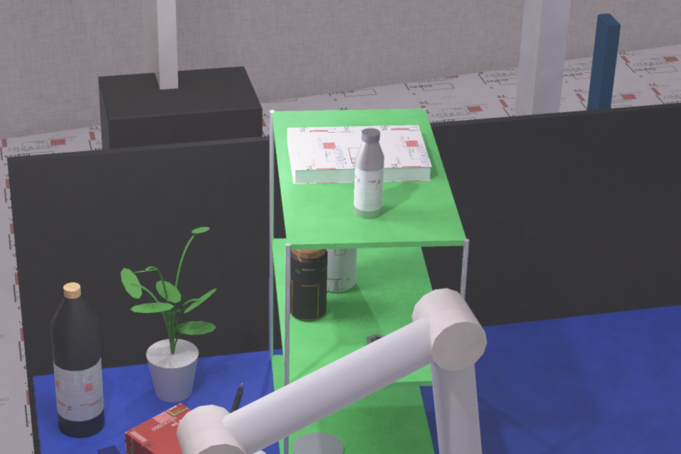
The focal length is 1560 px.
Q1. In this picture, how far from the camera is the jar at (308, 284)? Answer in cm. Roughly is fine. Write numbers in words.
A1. two hundred seventy-six centimetres

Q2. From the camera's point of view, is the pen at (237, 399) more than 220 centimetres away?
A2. yep

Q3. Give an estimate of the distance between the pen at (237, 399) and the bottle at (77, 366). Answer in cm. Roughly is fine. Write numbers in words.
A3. thirty-five centimetres

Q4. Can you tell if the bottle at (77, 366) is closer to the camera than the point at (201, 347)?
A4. yep

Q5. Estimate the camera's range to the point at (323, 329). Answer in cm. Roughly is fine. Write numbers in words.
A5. two hundred seventy-eight centimetres

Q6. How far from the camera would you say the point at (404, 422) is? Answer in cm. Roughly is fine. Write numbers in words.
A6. three hundred one centimetres

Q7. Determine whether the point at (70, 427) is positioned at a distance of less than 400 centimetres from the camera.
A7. yep

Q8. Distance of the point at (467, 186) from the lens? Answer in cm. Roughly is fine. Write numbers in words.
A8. three hundred fifty centimetres

